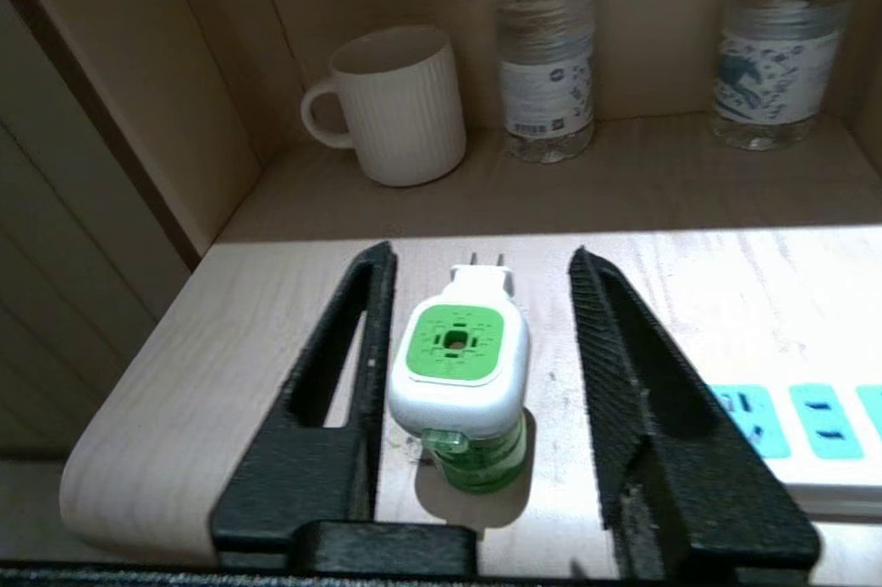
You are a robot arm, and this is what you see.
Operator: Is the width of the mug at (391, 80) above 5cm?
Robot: Yes
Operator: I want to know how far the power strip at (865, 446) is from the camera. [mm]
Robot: 207mm
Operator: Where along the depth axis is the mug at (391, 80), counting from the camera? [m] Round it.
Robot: 0.38m
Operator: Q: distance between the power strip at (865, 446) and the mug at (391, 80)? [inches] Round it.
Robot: 13in
